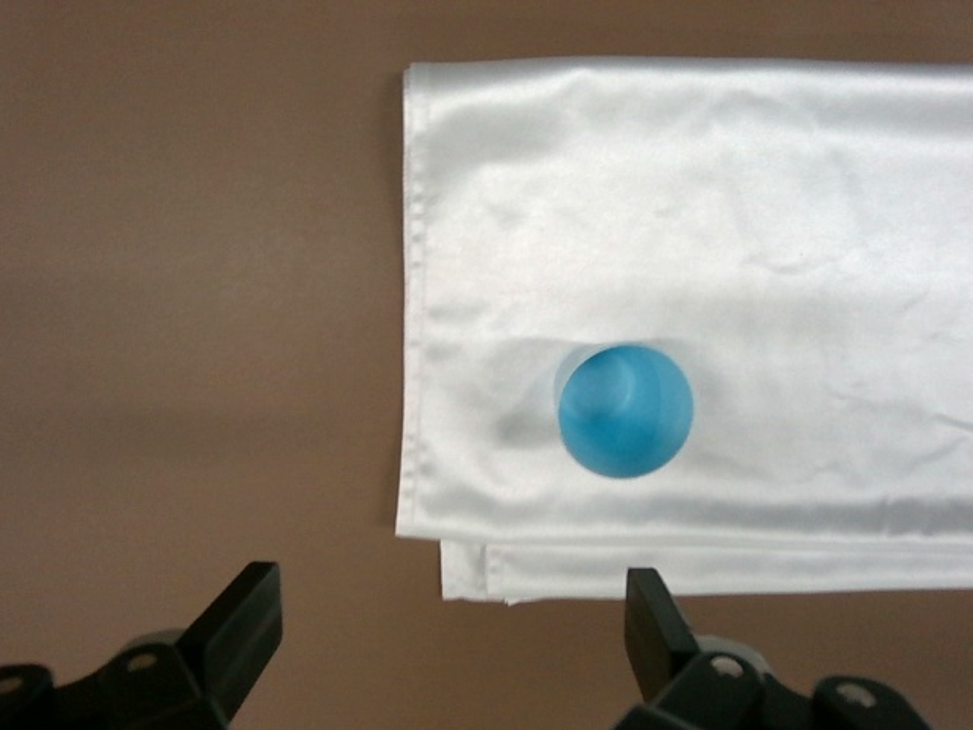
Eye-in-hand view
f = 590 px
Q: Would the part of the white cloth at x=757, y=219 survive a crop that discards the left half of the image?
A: yes
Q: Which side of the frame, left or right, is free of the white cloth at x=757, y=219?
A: left
